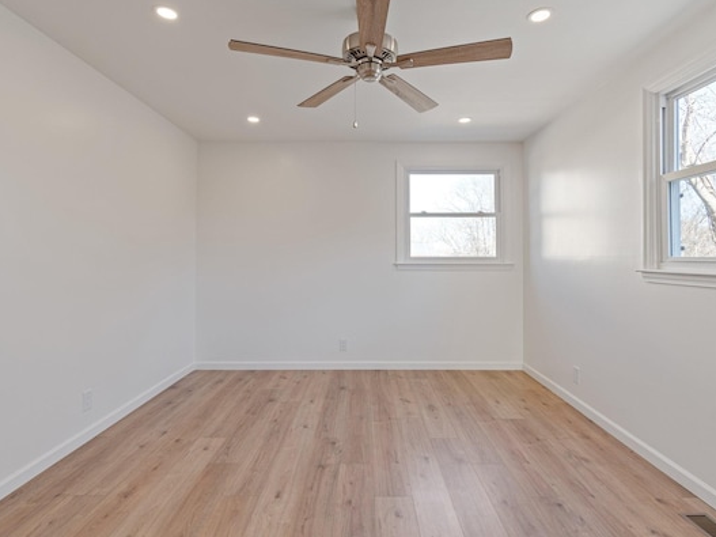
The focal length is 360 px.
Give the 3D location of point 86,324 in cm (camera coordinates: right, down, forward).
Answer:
(-181, 37, 240)

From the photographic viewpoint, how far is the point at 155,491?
1900 mm

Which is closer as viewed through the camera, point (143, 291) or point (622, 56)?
point (622, 56)

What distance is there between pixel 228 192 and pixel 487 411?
3.30m

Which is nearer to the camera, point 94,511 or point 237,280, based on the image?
point 94,511

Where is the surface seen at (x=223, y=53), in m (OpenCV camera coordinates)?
(-0.83, -1.33, 2.20)

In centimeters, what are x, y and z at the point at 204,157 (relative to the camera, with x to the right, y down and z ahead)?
(-168, -122, 391)

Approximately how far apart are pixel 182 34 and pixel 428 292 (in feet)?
10.0

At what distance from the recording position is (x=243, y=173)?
154 inches

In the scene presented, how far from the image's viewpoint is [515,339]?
3.95 m

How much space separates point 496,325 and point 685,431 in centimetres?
204

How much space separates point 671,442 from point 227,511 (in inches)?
93.9

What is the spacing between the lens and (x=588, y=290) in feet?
9.08

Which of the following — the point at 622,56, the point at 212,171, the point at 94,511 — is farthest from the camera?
the point at 212,171

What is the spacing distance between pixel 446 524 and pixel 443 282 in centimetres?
254

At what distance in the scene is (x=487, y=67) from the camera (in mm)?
2344

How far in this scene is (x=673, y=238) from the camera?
2.11 meters

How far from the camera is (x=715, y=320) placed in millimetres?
1774

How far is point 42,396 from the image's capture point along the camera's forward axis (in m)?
2.08

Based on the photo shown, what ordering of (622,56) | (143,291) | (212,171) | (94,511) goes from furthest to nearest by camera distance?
(212,171) → (143,291) → (622,56) → (94,511)

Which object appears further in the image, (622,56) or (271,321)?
(271,321)

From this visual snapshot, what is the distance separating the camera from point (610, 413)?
251cm

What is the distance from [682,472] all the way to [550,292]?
1.66 metres
